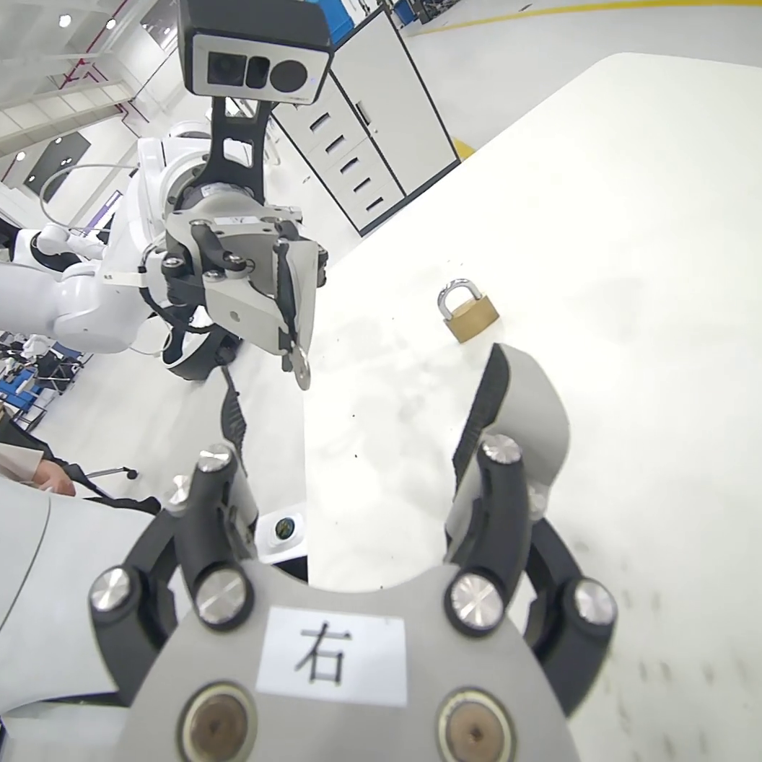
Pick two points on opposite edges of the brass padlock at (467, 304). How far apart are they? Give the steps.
Physical size ≈ 4.1 cm
Edges: (444, 322), (483, 293)
Size in pixels = √((483 - 444)² + (322 - 293)²) = 49 px
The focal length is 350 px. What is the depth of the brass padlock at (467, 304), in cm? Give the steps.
Distance from the camera = focal length · physical size / size in pixels = 350 · 4.1 / 49 = 29.3 cm
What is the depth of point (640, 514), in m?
0.18
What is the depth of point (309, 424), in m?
0.41
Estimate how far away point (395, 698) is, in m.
0.04
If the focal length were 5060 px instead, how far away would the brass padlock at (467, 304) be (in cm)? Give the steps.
Distance from the camera = focal length · physical size / size in pixels = 5060 · 4.1 / 49 = 423.4 cm
